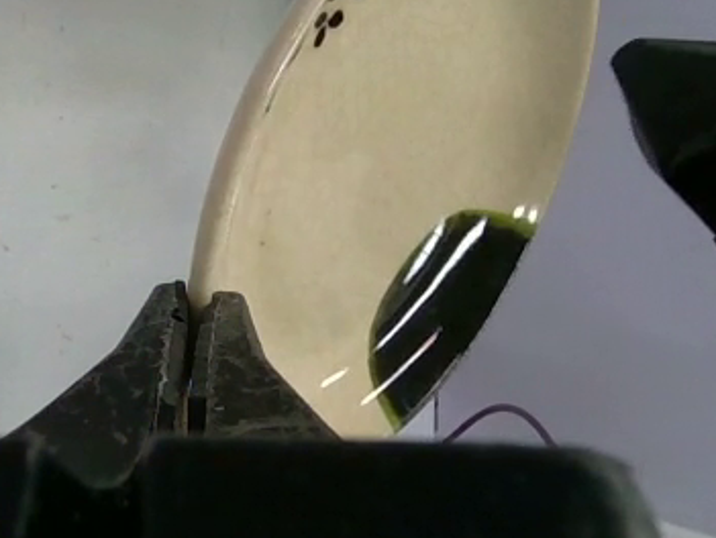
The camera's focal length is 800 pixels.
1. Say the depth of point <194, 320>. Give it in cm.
About 12.7 cm
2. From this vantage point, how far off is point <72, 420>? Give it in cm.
About 8.1 cm
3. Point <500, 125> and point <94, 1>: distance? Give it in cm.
About 21.2 cm
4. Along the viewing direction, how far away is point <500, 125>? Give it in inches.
About 9.1 in
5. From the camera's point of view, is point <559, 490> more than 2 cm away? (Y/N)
Y
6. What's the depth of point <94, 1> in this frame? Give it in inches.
About 13.6 in
